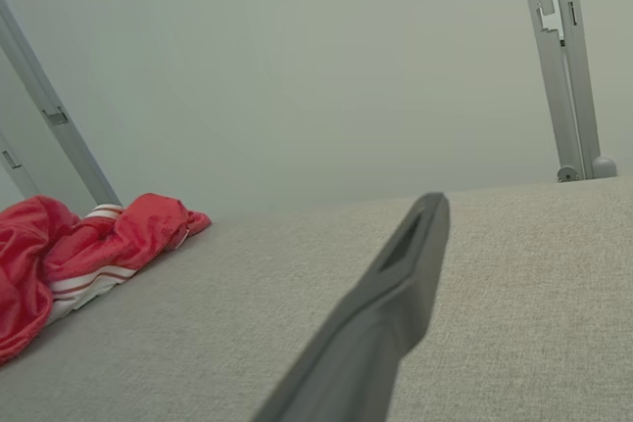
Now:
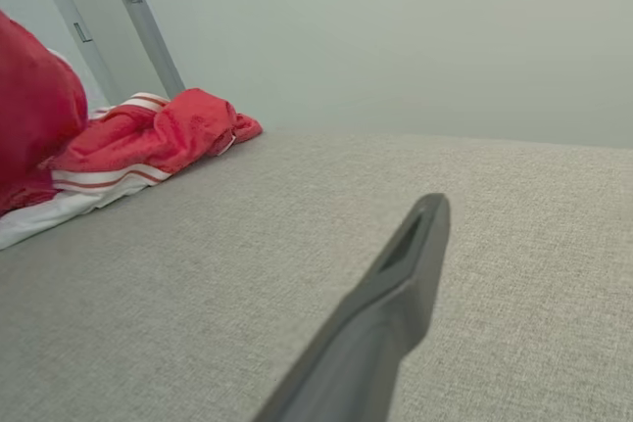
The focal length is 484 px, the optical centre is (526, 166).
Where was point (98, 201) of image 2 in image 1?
[74, 303]
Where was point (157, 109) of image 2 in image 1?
[116, 216]
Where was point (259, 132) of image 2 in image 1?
[208, 224]
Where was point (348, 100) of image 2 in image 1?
[284, 184]
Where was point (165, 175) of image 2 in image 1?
[131, 272]
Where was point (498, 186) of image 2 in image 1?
hidden
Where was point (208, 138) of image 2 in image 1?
[165, 234]
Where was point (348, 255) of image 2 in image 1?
[309, 300]
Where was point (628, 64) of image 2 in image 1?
[529, 115]
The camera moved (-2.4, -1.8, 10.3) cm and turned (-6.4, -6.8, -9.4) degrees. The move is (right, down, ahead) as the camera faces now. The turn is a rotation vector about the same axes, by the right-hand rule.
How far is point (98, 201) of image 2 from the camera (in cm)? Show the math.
Match in image 1: (74, 303)
Lens distortion: too large to triangulate
Depth by eye ≈ 39.1 cm
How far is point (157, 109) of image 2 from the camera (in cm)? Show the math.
Match in image 1: (116, 216)
Lens distortion: too large to triangulate
Depth by eye ≈ 45.2 cm
